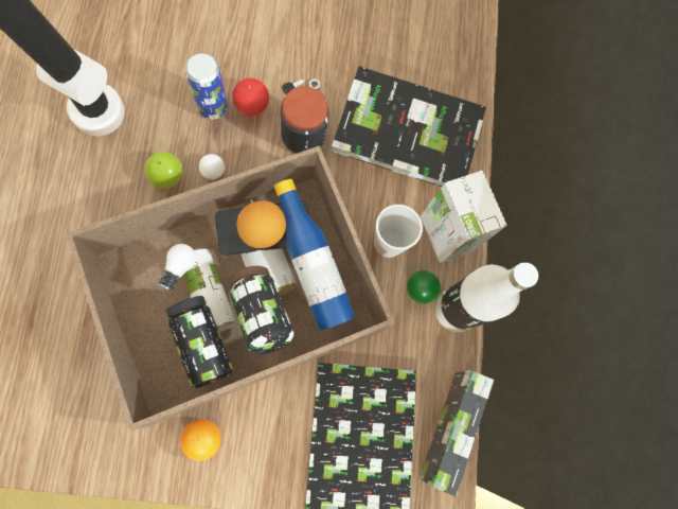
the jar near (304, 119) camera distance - 947 millimetres
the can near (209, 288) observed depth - 923 millimetres
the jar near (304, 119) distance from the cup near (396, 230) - 246 millimetres
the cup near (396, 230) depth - 1019 millimetres
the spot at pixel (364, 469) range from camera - 920 millimetres
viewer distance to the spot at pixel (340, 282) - 889 millimetres
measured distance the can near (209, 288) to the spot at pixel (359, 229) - 278 millimetres
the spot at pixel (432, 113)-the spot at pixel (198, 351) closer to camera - the spot at pixel (198, 351)
